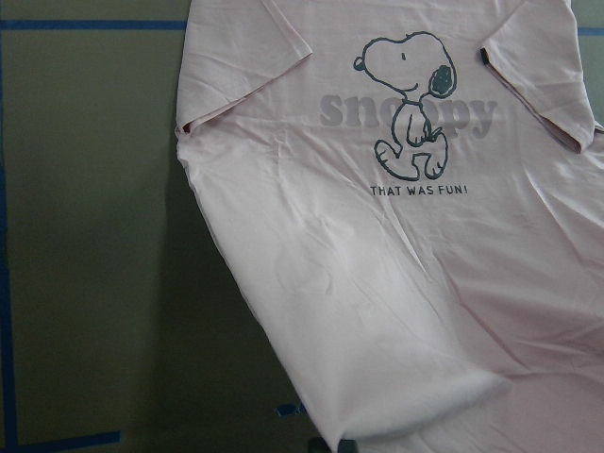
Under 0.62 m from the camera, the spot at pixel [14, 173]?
yes
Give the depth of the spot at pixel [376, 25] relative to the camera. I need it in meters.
0.494 m
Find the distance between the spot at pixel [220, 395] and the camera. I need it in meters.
0.428 m
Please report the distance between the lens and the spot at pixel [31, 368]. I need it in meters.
0.399 m
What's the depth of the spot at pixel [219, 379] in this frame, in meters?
0.429 m
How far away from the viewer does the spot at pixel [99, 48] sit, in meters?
0.437 m
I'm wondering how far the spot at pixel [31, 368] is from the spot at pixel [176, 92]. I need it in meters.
0.296 m
